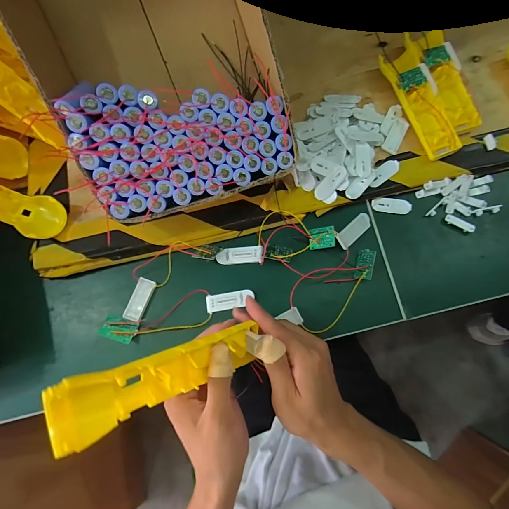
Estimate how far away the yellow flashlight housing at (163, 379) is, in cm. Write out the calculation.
Endpoints: (47, 433), (255, 323)
Real span ≈ 18.8 cm
Span in the image = √((255 − 47)² + (433 − 323)²) = 235 px
Focal length ≈ 300 px
Depth = focal length × real span ÷ span in the image = 300 × 18.8 ÷ 235 = 24.0 cm
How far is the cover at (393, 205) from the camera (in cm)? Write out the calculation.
Endpoints: (370, 203), (412, 208)
Real span ≈ 5.4 cm
Span in the image = √((412 − 370)² + (208 − 203)²) = 42 px
Depth = focal length × real span ÷ span in the image = 300 × 5.4 ÷ 42 = 38.6 cm
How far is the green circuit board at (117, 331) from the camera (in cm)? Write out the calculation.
Endpoints: (103, 323), (135, 335)
Real span ≈ 4.0 cm
Span in the image = √((135 − 103)² + (335 − 323)²) = 34 px
Depth = focal length × real span ÷ span in the image = 300 × 4.0 ÷ 34 = 35.3 cm
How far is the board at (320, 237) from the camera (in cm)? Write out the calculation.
Endpoints: (309, 239), (335, 239)
Real span ≈ 3.3 cm
Span in the image = 335 − 309 = 26 px
Depth = focal length × real span ÷ span in the image = 300 × 3.3 ÷ 26 = 38.1 cm
